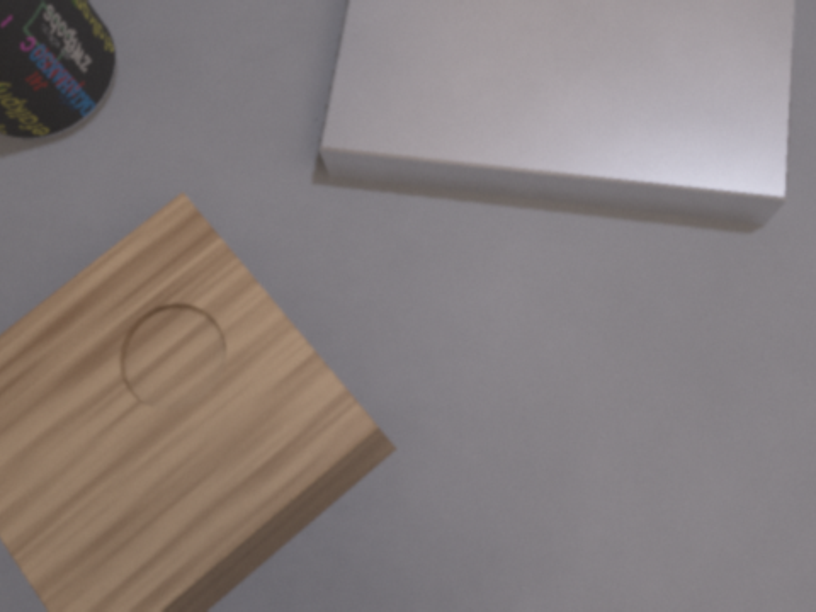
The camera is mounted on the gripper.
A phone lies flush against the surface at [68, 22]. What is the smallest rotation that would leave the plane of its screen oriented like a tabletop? 90 degrees
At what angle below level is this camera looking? 74 degrees
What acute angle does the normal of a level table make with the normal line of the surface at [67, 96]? 90 degrees
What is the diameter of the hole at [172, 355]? 1.1 inches
